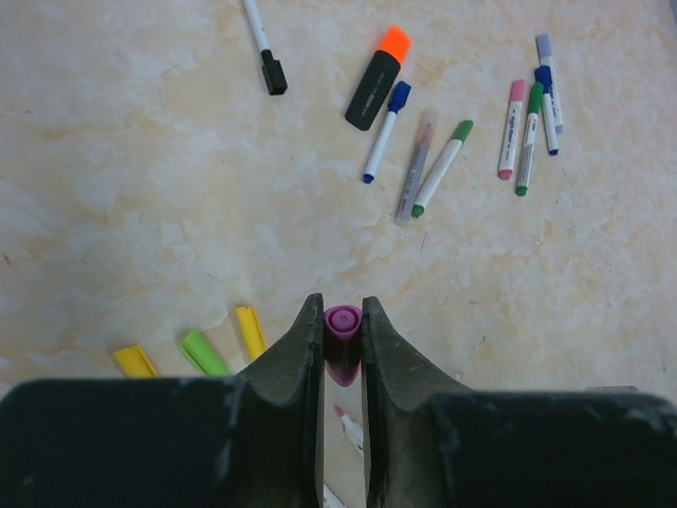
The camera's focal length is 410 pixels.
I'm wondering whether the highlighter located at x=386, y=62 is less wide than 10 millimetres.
no
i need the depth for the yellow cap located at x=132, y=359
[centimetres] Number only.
24.5
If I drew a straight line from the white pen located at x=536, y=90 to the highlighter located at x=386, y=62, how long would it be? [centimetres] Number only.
20.8
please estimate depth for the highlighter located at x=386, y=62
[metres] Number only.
0.360
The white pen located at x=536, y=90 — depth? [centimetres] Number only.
46.2
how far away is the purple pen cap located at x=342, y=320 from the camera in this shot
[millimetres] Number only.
126
